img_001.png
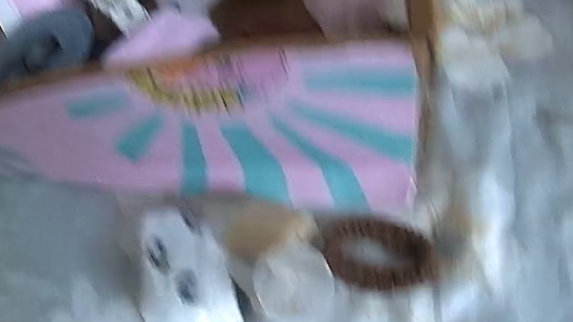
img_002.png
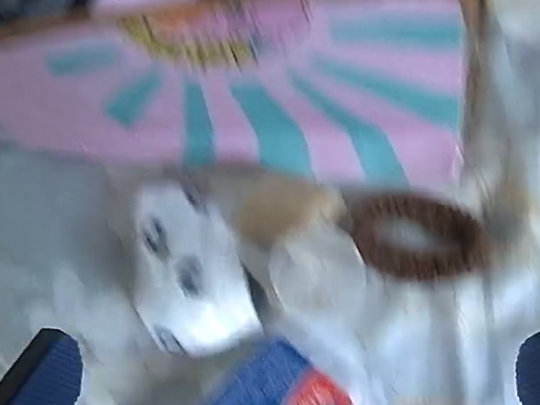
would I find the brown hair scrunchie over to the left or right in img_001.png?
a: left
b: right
b
